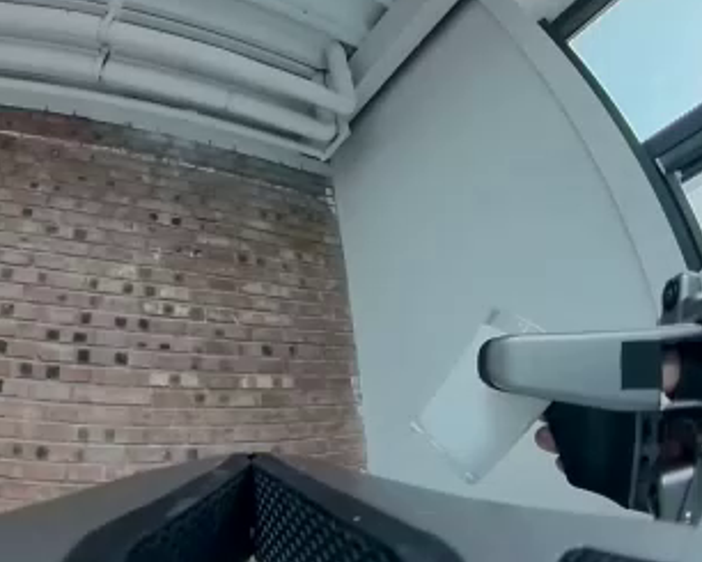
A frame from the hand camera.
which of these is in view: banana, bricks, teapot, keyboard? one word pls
Bricks
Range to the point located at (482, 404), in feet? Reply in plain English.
Measured from the camera, the point located at (482, 404) is 0.5 feet away.
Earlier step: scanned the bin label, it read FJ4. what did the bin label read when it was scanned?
It read FJ4
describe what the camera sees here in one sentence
A tilted view of a room corner with a brick wall, a plain pale wall, overhead pipes and part of a window, with a gripper finger and a clear flat rectangular piece at the right and a dark-edged grey surface along the bottom.
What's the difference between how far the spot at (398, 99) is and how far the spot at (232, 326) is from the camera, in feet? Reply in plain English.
Along the depth axis, the spot at (398, 99) lies beyond the spot at (232, 326) by 1.2 feet.
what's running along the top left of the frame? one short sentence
Those are white-painted pipes near the ceiling.
